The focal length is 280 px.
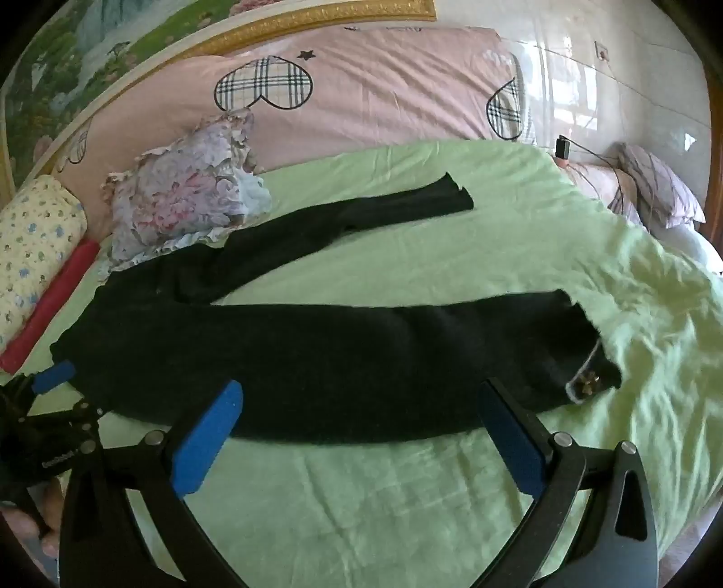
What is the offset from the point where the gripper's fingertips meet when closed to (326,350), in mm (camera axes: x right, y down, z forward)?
(-25, 2, 72)

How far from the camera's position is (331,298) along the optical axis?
0.26 metres

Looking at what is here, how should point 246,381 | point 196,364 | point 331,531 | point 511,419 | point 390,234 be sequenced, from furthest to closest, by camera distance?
point 390,234 > point 196,364 > point 246,381 > point 331,531 > point 511,419

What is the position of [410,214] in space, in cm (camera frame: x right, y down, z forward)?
(6.7, -10.8, 34.3)

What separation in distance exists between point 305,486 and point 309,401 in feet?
0.18

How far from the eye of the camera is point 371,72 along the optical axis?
1.506ft

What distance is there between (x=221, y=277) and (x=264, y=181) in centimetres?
27.5

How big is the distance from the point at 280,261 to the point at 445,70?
585mm

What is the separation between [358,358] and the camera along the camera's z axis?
18.8 cm

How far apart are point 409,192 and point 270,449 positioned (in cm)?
37.3

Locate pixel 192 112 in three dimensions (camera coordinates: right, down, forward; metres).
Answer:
(-0.358, -0.399, 0.418)

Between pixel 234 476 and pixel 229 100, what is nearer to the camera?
pixel 234 476

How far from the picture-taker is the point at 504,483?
0.11 m

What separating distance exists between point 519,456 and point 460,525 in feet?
0.22

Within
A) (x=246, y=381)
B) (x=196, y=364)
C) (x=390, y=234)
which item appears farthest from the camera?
(x=390, y=234)

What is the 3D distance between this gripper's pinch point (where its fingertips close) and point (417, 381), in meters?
0.05

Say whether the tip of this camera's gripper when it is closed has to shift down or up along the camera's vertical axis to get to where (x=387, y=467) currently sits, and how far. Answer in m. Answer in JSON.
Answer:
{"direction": "down", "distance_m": 0.055}

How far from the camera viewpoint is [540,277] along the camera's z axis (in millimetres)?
229

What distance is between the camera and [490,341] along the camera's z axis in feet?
0.57

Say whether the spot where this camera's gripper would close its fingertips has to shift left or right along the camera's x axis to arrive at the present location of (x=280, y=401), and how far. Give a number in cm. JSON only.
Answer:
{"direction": "left", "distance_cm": 5.3}

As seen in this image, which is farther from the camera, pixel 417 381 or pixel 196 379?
pixel 196 379

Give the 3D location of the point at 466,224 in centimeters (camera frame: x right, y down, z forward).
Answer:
(13.2, -9.1, 31.5)

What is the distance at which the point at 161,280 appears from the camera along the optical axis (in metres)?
0.35

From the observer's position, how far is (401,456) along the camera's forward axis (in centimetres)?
13.3

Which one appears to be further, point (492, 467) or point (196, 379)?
point (196, 379)

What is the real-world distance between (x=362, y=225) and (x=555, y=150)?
0.89 metres

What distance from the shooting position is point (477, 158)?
480 millimetres
